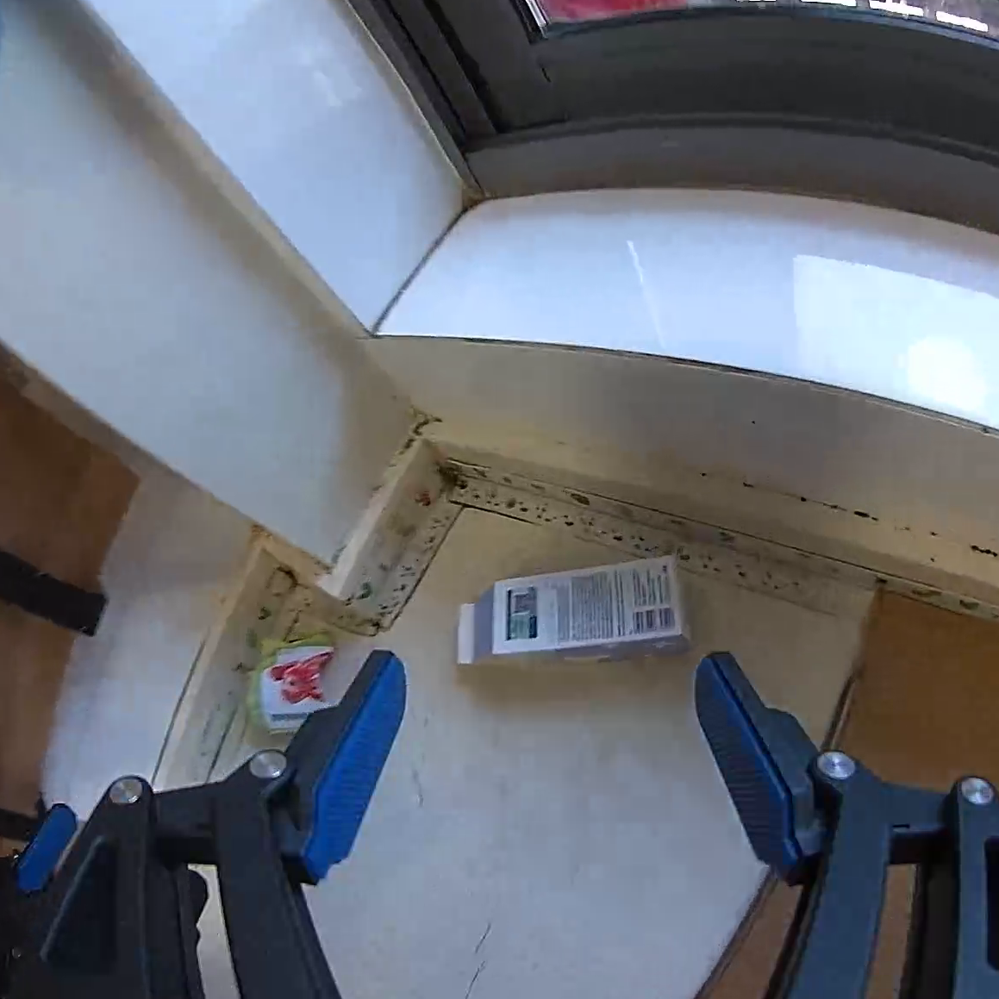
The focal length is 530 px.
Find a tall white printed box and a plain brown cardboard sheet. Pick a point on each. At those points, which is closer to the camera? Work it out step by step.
Tall white printed box: pixel (598, 613), depth ≈ 22.6 cm
Plain brown cardboard sheet: pixel (952, 695), depth ≈ 17.1 cm
Depths: 17.1 < 22.6
Closer: plain brown cardboard sheet
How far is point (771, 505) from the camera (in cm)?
21.2
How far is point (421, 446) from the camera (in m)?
0.309
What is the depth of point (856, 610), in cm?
21.1
